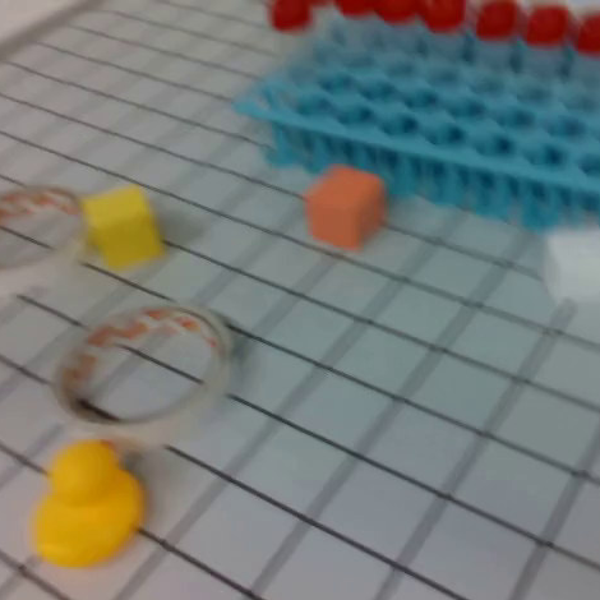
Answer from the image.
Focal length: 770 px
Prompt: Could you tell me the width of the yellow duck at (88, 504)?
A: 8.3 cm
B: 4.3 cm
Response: B

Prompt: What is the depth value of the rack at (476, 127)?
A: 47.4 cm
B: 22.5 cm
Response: A

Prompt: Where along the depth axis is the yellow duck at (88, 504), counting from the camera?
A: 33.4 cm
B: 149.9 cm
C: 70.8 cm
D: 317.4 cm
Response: A

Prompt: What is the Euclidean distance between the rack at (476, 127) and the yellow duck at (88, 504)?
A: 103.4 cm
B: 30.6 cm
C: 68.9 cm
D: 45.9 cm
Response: B

